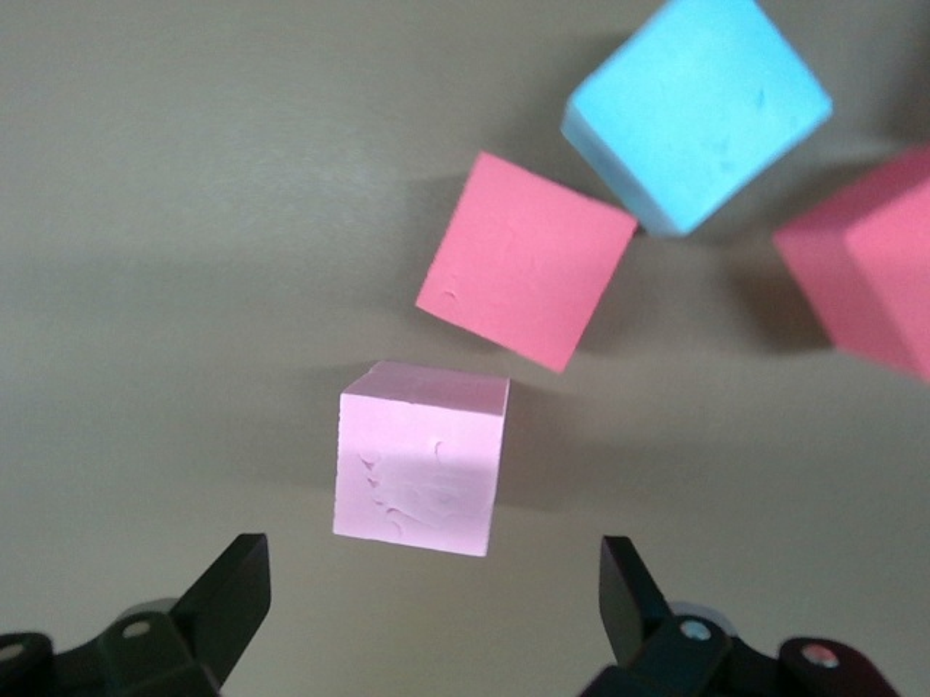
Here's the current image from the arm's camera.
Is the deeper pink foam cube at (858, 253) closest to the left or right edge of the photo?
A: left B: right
B
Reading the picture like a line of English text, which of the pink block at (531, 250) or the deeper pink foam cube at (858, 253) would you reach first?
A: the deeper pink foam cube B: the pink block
B
